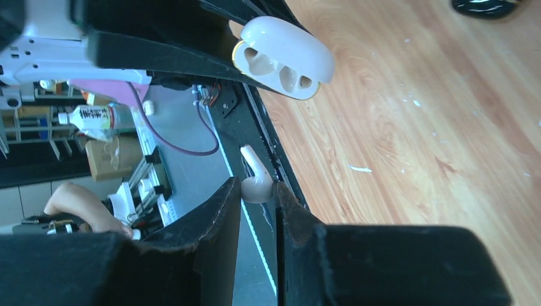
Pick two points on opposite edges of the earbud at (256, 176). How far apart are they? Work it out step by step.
Actual size ≈ 2.6 cm
Endpoints: (256, 154), (257, 203)
Apparent size = sqrt((257 - 256)^2 + (203 - 154)^2) = 49 px
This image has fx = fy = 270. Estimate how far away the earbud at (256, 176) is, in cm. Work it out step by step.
Distance = focal length * actual size / apparent size = 270 * 2.6 / 49 = 14.3 cm
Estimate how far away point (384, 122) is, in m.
0.332
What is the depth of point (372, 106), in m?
0.340
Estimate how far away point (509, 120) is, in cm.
24.6
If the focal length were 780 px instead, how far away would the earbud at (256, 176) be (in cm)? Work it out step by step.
Distance = focal length * actual size / apparent size = 780 * 2.6 / 49 = 41.4 cm
